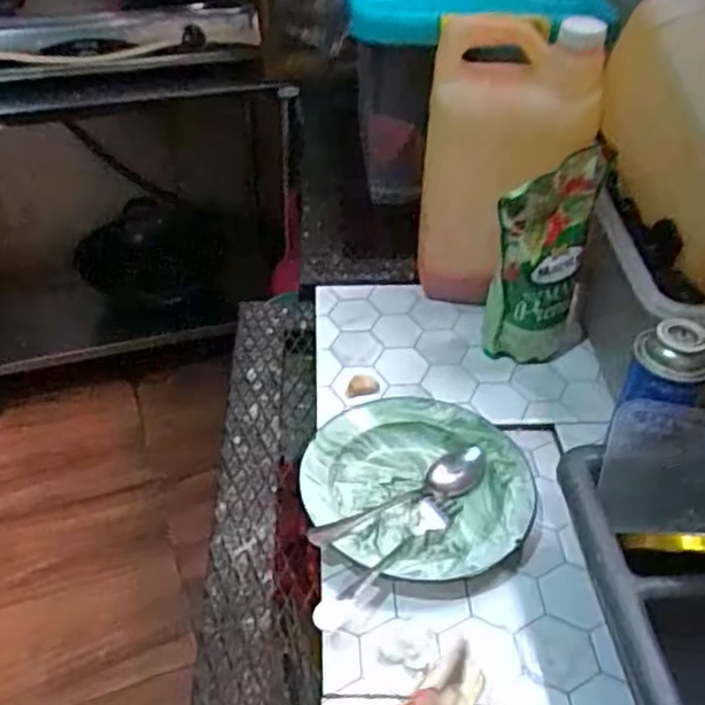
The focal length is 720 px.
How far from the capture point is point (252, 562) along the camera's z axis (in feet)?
2.125

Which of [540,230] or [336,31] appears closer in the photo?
[540,230]

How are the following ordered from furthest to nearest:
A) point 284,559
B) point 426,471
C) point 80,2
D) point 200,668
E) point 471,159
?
point 80,2 > point 471,159 > point 426,471 > point 284,559 > point 200,668

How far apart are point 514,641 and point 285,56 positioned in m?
1.404

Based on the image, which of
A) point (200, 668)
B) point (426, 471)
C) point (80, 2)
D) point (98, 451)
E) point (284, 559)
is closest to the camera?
point (200, 668)

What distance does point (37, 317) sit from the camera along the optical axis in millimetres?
1922

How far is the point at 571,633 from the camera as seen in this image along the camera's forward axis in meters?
0.594

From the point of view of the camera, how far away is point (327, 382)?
0.818 meters

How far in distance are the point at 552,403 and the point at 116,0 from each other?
143.7 centimetres

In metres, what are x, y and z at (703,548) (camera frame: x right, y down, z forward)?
(0.247, 0.138, 0.509)

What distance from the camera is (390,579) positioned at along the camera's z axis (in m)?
0.597

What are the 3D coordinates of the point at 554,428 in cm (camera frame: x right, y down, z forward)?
(21.5, 8.1, 77.1)

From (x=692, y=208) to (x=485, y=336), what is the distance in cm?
26.1

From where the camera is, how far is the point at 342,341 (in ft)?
2.840

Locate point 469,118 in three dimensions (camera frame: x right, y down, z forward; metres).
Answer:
(0.130, -0.260, 0.805)

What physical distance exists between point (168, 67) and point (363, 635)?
135.8 cm

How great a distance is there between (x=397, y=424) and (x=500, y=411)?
119 millimetres

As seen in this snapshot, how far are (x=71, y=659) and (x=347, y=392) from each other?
0.928 meters

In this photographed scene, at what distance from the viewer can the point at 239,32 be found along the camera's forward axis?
1.559 m

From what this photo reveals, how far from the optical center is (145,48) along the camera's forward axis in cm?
151.4

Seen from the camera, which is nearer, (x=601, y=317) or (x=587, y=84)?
(x=587, y=84)

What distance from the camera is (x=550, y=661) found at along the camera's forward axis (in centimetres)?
57.5

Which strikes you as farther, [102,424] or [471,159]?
[102,424]
